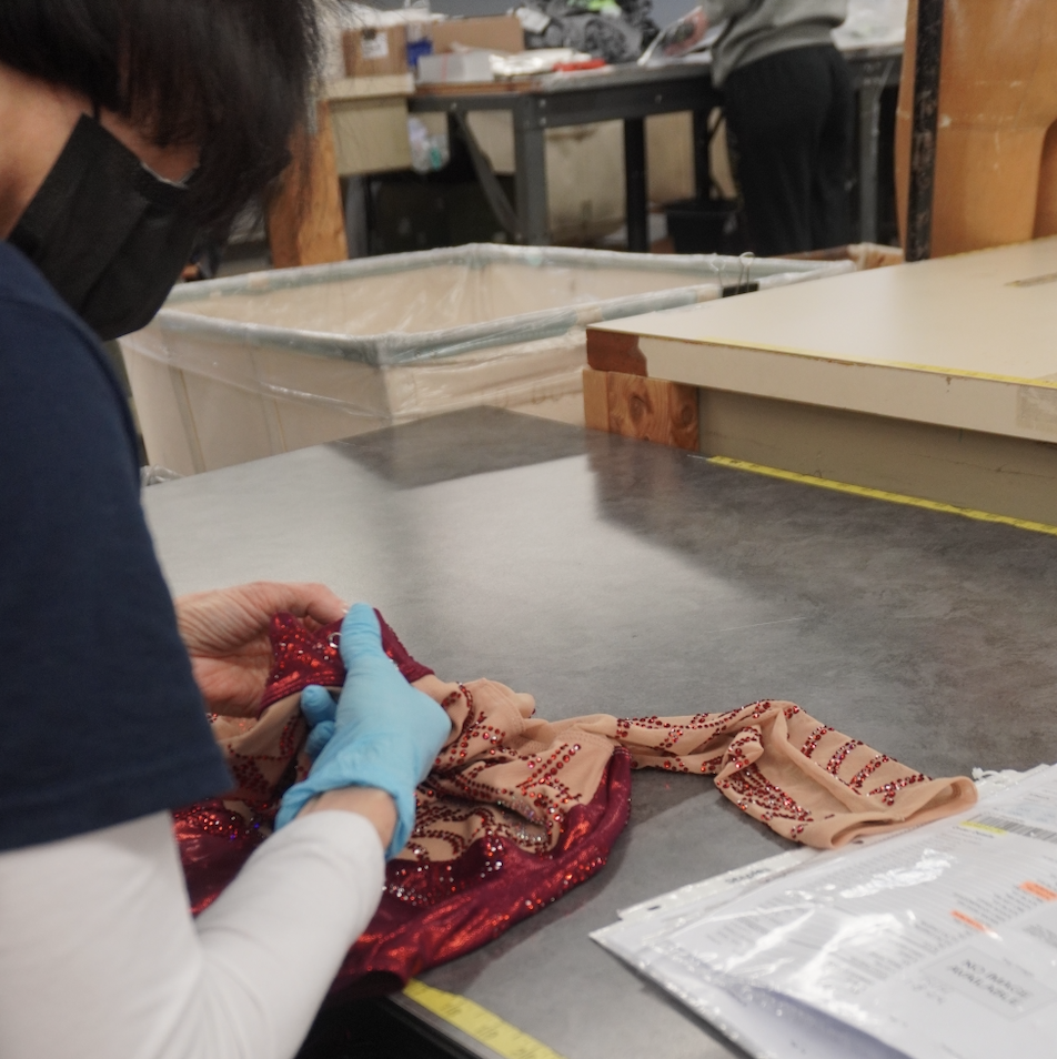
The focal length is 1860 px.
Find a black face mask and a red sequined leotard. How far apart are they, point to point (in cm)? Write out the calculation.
Black face mask: at (107, 232), depth ≈ 123.3 cm
Red sequined leotard: at (535, 798), depth ≈ 133.9 cm
Offset across the image ≈ 48.3 cm
Depth offset = 133.9 − 123.3 = 10.6 cm
Distance = √(offset across the image² + depth offset²) = √(48.3² + 10.6²) = 49.4 cm
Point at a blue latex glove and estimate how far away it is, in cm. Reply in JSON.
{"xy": [371, 729], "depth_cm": 124.0}
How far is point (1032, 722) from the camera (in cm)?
143.6
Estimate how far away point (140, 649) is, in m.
1.005
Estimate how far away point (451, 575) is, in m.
1.857
